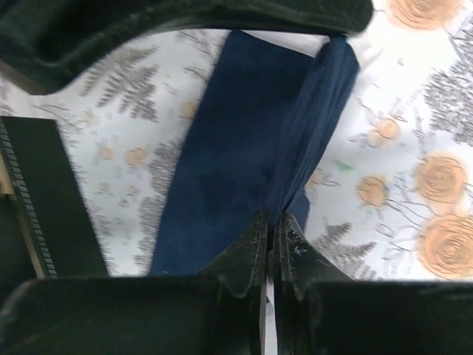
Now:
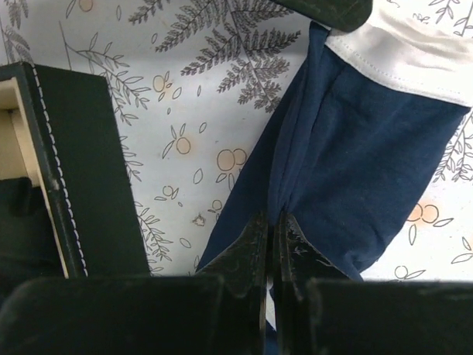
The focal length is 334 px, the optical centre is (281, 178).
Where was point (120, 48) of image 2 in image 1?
[62, 99]
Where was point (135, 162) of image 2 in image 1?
[82, 171]
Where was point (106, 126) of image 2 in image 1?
[57, 150]
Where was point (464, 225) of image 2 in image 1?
hidden
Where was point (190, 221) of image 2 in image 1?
[119, 205]
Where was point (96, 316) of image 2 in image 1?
on the gripper
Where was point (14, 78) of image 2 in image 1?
out of view
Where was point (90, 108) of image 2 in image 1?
[43, 139]
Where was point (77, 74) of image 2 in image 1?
[31, 119]
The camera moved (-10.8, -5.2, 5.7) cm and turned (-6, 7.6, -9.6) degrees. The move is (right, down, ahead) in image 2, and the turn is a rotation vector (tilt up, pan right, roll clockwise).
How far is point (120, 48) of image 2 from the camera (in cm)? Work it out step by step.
In image 1: (62, 99)
Lens distortion: small
With the camera's turn undone = (62, 99) rotated by (6, -7.6, 9.6) degrees = (4, 5)
Shift in x = 4 − 120 = -116 px
Pixels from centre = 4 − 281 = -277 px
Depth = (focal length × move right − pixels from centre × move ahead) / shift = (334 × (-10.8) − (-277) × 5.7) / (-116) = (-3607.2 − (-1578.9)) / (-116) = -2028.3 / (-116) = 17.5 cm
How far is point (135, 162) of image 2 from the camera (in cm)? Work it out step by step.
In image 1: (82, 171)
Lens distortion: small
With the camera's turn undone = (82, 171) rotated by (6, -7.6, 9.6) degrees = (21, 93)
Shift in x = 21 − 135 = -114 px
Pixels from centre = 21 − 281 = -260 px
Depth = (focal length × move right − pixels from centre × move ahead) / shift = (334 × (-10.8) − (-260) × 5.7) / (-114) = (-3607.2 − (-1482)) / (-114) = -2125.2 / (-114) = 18.6 cm
